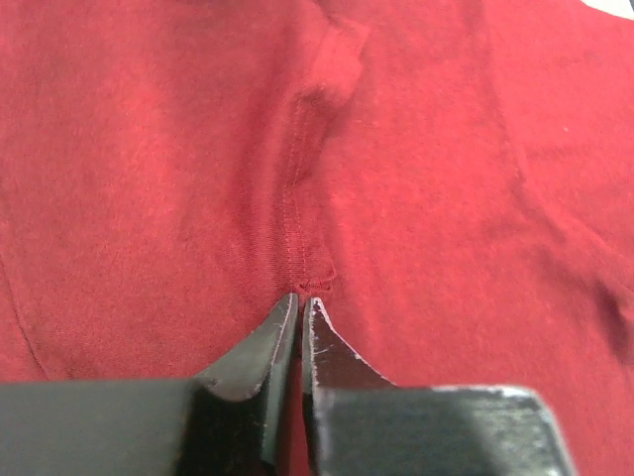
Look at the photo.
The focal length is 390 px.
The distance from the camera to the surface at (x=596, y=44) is 247 millimetres.
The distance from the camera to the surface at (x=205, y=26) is 185 millimetres.
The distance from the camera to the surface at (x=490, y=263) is 187 millimetres.
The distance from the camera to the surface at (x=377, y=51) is 204 millimetres.
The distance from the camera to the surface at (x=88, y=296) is 146 millimetres.
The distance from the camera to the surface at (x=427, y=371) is 168 millimetres.
